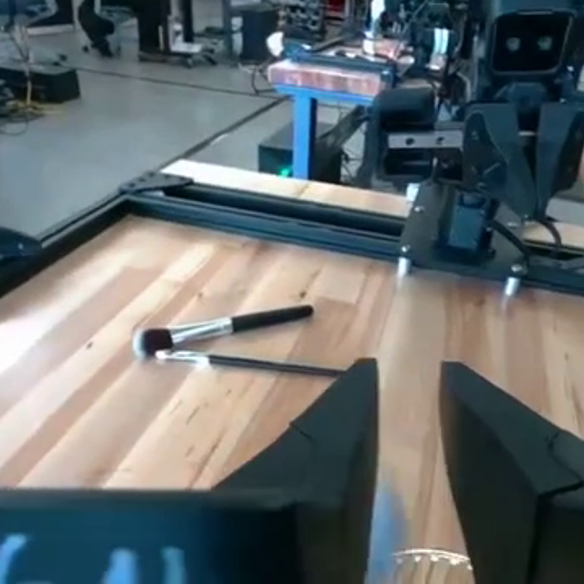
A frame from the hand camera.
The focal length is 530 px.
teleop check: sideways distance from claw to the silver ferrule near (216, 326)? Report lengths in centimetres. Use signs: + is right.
-13.2
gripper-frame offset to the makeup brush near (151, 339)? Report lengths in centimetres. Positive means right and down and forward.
[-17.1, 10.5, 25.2]
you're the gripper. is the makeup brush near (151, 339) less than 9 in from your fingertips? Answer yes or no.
No
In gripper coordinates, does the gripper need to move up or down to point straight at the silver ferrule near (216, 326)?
down
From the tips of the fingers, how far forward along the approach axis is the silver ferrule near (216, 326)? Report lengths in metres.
0.281
